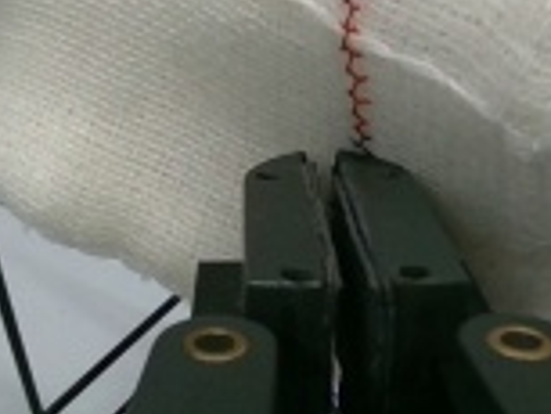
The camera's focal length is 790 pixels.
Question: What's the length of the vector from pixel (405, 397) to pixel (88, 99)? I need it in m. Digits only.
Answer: 0.083

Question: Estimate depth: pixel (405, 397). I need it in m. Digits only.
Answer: 0.076

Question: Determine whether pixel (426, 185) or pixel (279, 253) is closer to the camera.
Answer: pixel (279, 253)

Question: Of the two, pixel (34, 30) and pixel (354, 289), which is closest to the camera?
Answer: pixel (354, 289)

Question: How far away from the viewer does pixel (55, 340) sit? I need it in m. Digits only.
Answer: 0.396

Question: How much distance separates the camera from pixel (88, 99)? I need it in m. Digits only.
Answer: 0.135

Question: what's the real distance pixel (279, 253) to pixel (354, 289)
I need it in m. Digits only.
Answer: 0.009

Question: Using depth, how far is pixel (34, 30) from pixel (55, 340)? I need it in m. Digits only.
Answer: 0.287

